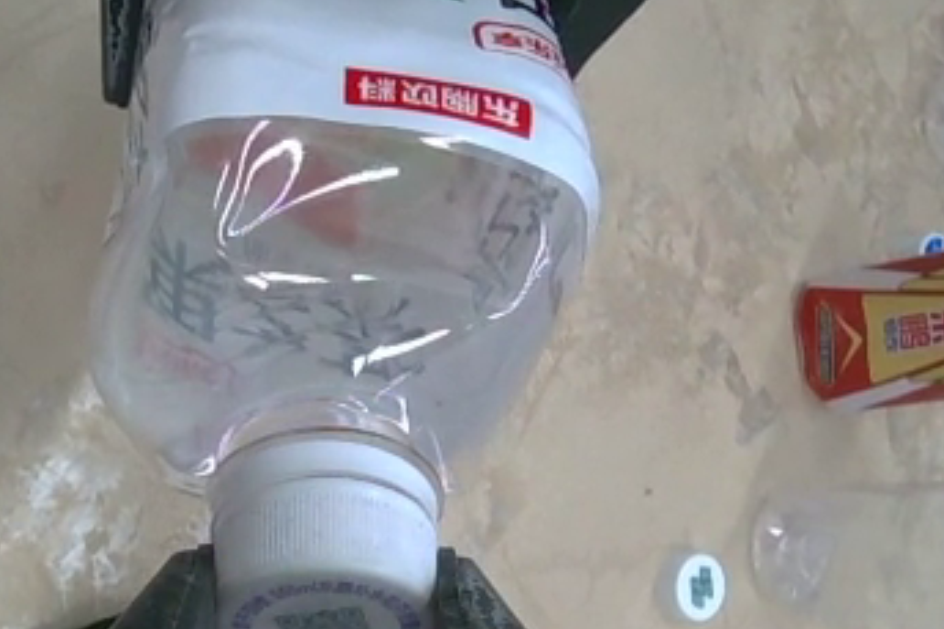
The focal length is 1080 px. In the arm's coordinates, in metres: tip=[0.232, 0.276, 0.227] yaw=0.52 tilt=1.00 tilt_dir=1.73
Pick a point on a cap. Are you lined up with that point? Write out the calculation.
Cap: pixel (325, 517)
Spot straight below the gripper: (327, 580)
Error right in the image: about -0.008 m
Error up in the image: about 0.009 m
Image right, in the arm's axes = (cos(yaw), sin(yaw)) = (cos(0.52), sin(0.52)) = (0.868, 0.497)
Image up, in the arm's axes = (-sin(yaw), cos(yaw)) = (-0.497, 0.868)
Move = error right * image right + error up * image up = -0.008 * (0.868, 0.497) + 0.009 * (-0.497, 0.868) = (-0.011, 0.004) m
Goal = tip + move = (0.232, 0.276) + (-0.011, 0.004) = (0.221, 0.280) m
Length of the move = sqrt((-0.011)^2 + 0.004^2) = 0.012 m
Lined up (within 0.02 m)? 0.012 < 0.02, so yes
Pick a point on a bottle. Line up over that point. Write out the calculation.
Bottle: pixel (355, 221)
Spot straight below the gripper: (327, 580)
Error right in the image: about 0.001 m
Error up in the image: about 0.049 m
Image right, in the arm's axes = (cos(yaw), sin(yaw)) = (cos(0.52), sin(0.52)) = (0.868, 0.497)
Image up, in the arm's axes = (-sin(yaw), cos(yaw)) = (-0.497, 0.868)
Move = error right * image right + error up * image up = 0.001 * (0.868, 0.497) + 0.049 * (-0.497, 0.868) = (-0.023, 0.043) m
Goal = tip + move = (0.232, 0.276) + (-0.023, 0.043) = (0.209, 0.319) m
Length of the move = sqrt((-0.023)^2 + 0.043^2) = 0.049 m
Lined up before moving (within 0.02 m)? 0.049 >= 0.02, so no
